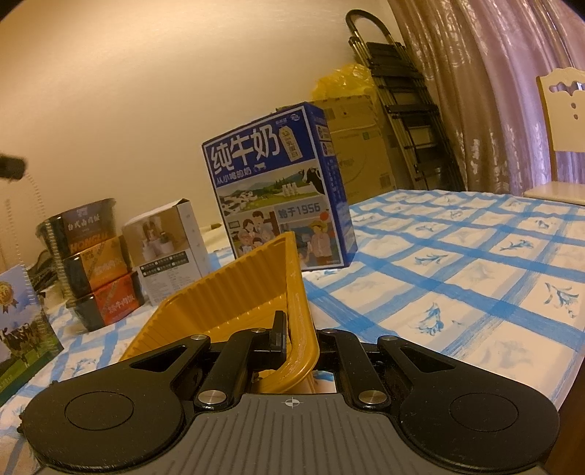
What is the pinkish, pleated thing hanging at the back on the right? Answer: It is a curtain.
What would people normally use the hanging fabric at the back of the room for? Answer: Covering a window and blocking light
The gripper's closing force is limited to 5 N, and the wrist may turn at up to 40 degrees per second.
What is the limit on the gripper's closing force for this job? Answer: The closing force is limited to 5 N.
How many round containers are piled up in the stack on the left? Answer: There are three round containers in the stack.
So how far is the folded black ladder at [402, 95] from the curtain at [494, 73], in inches? Reply in plain English. Answer: Roughly 24.7 inches in a straight line.
